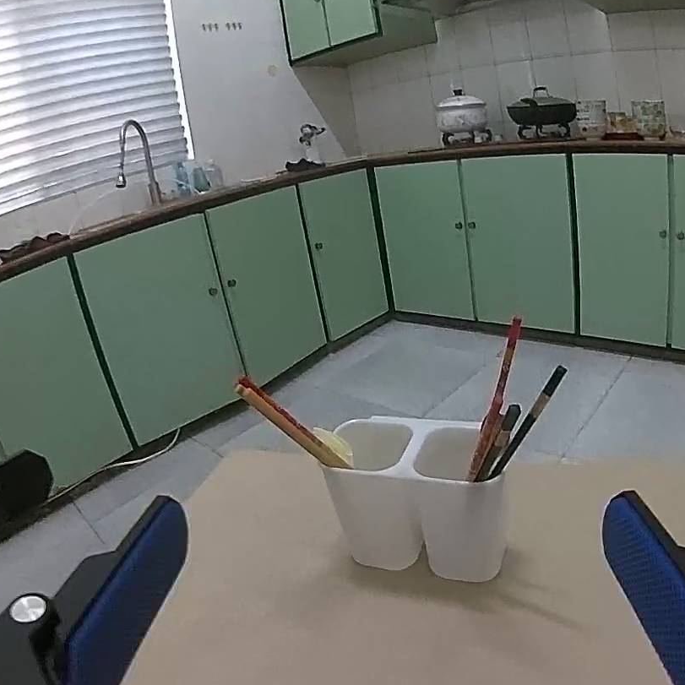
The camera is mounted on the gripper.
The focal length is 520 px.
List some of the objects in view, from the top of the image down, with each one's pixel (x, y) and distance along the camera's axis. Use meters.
green cabinet: [421, 211]; 2.195 m
green cabinet: [518, 212]; 1.901 m
green cabinet: [339, 220]; 2.187 m
green cabinet: [623, 240]; 1.674 m
green cabinet: [259, 243]; 1.854 m
green cabinet: [160, 318]; 1.593 m

